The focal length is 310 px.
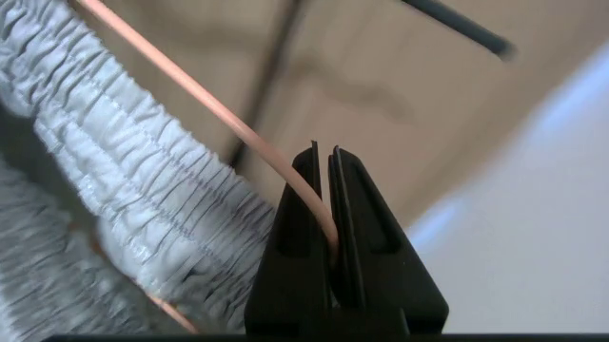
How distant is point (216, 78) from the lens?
2.274 feet

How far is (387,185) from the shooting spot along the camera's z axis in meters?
0.97

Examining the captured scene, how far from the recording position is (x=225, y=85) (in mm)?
711

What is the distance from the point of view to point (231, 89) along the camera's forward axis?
723mm
